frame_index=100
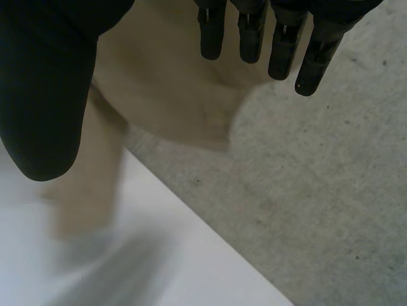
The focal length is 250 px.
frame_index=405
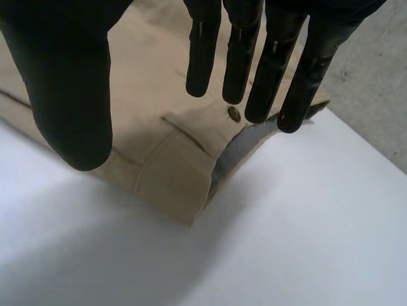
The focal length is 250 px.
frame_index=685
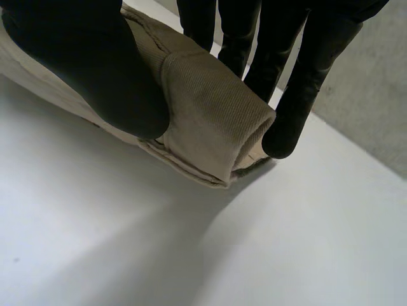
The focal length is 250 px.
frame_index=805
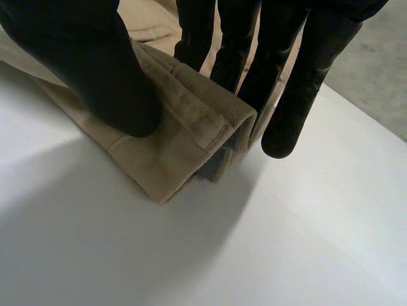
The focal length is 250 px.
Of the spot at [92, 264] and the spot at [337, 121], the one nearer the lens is the spot at [92, 264].
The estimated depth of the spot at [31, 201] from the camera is 0.19 metres.
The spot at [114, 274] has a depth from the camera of 0.20 metres.
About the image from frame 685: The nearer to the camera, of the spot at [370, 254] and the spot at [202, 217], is the spot at [202, 217].
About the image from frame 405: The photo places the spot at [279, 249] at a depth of 0.26 metres.
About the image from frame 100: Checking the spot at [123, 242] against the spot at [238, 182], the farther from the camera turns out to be the spot at [238, 182].
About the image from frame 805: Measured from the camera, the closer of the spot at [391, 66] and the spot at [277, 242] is the spot at [277, 242].
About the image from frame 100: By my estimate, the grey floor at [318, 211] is 0.64 metres from the camera.
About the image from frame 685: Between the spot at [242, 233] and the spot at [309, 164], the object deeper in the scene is the spot at [309, 164].
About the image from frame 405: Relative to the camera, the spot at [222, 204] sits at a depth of 0.26 metres.
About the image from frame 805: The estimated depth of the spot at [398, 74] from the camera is 0.54 metres.
